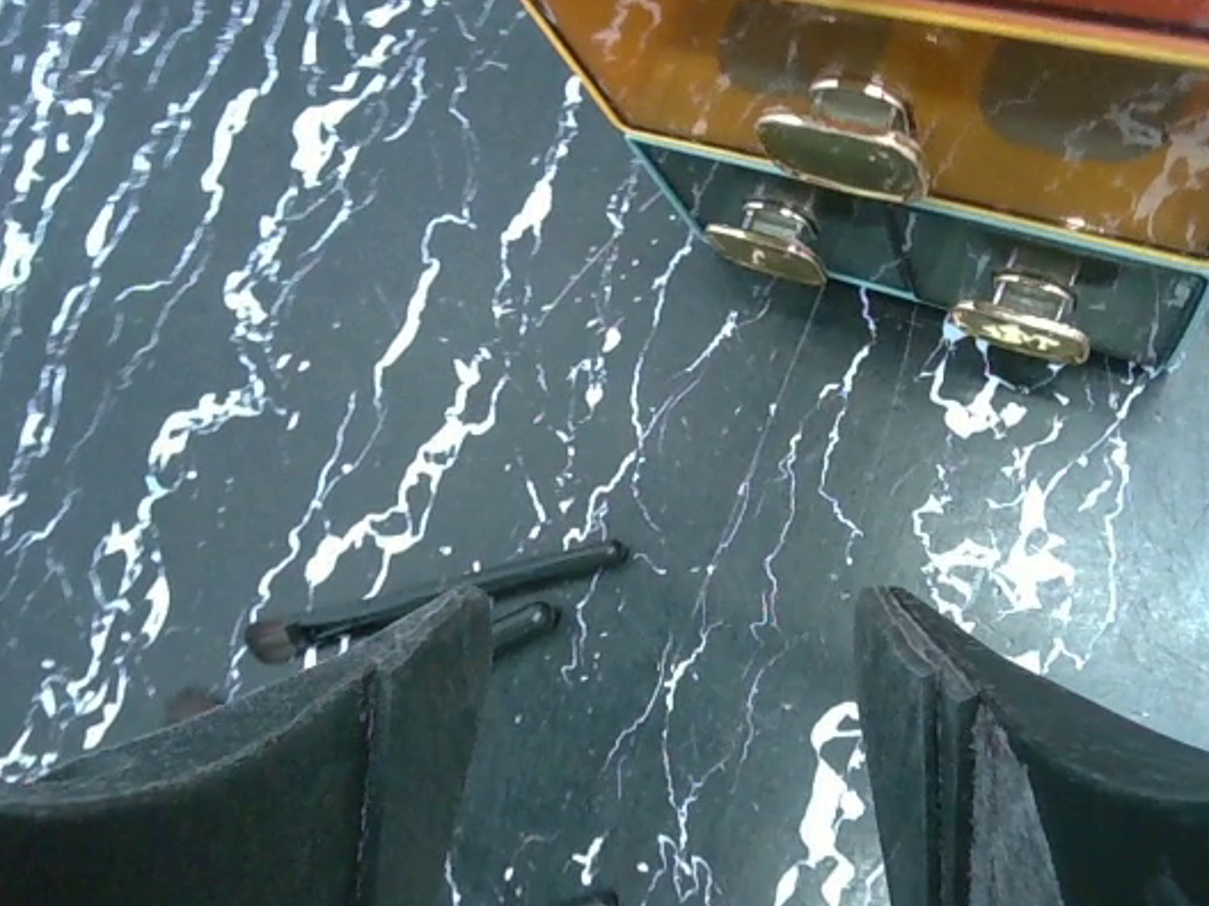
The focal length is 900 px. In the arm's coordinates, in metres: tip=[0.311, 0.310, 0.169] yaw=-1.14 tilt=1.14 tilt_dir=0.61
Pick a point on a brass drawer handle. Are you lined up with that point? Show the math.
Brass drawer handle: at (852, 145)
Where the gripper would land if it went straight down: (851, 653)
Gap right in the picture ≈ 0.029 m
Gap up in the picture ≈ 0.097 m
Picture right, in the arm's axes = (cos(yaw), sin(yaw)) = (cos(-1.14), sin(-1.14)) = (0.418, -0.909)
Picture up, in the arm's axes = (-sin(yaw), cos(yaw)) = (0.909, 0.418)
Move = gap right * picture right + gap up * picture up = 0.029 * (0.418, -0.909) + 0.097 * (0.909, 0.418) = (0.100, 0.014) m
Goal = tip + move = (0.311, 0.310) + (0.100, 0.014) = (0.411, 0.324) m
Distance to move = sqrt(0.100^2 + 0.014^2) = 0.101 m
Lined up (within 0.02 m)? 0.101 >= 0.02, so no
